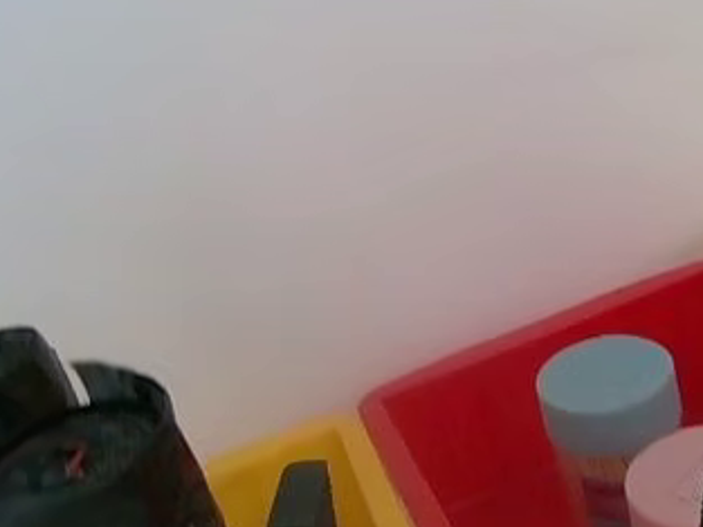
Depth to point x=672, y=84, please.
Its depth is about 0.401 meters.
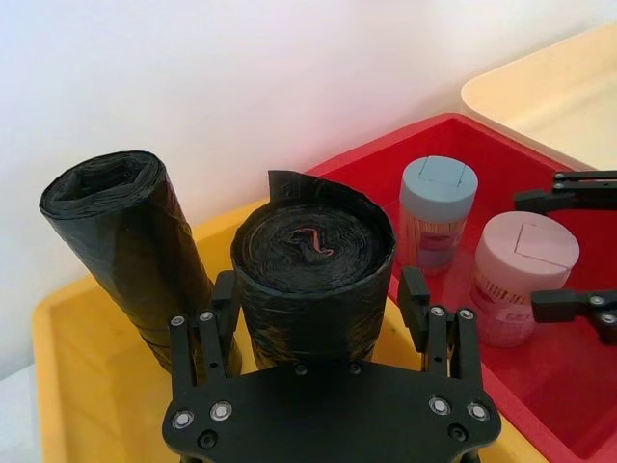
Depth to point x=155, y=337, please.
Its depth is about 0.193 meters.
